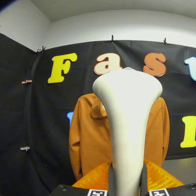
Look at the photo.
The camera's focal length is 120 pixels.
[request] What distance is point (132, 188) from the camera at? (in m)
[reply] ~0.085 meters
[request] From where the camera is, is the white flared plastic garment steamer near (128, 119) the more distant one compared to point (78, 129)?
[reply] no
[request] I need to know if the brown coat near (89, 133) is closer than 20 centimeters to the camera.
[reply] no
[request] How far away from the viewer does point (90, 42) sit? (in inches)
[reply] ~42.1 inches
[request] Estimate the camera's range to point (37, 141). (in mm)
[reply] ~939 millimeters
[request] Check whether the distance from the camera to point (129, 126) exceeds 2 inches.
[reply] yes
